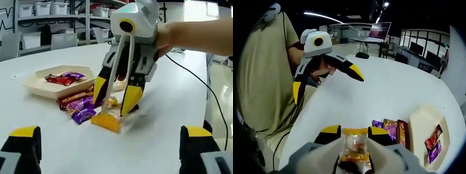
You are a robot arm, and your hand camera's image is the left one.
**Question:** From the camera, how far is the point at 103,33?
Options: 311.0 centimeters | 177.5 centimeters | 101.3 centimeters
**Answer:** 311.0 centimeters

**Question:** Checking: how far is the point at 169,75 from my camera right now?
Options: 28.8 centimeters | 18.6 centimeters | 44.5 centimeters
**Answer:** 44.5 centimeters

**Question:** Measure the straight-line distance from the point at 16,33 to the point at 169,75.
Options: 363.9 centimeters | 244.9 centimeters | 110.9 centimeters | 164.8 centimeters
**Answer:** 164.8 centimeters

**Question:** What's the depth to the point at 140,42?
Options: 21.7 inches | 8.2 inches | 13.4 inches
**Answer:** 8.2 inches

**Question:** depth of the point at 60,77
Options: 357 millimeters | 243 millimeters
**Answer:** 357 millimeters

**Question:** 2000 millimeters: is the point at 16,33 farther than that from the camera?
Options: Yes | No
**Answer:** No

